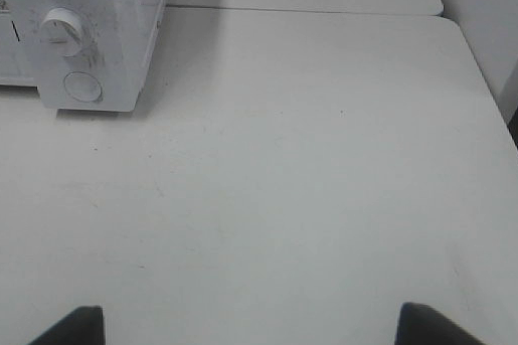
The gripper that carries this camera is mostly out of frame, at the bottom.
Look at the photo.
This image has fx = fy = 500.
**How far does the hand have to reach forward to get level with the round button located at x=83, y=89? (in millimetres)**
Looks like 411 millimetres.

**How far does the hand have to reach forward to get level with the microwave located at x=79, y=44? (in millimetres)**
Looks like 367 millimetres.

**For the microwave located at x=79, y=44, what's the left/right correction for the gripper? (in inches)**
Probably 5.6 inches left.

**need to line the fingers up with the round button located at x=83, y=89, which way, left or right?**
That's left.

